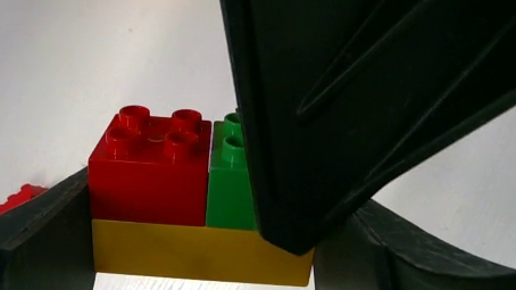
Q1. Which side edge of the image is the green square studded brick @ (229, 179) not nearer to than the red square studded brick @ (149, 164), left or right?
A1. Left.

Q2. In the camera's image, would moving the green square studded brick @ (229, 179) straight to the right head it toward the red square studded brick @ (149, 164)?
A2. No.

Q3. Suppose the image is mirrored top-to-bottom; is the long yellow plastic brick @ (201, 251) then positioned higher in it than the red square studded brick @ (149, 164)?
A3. Yes.

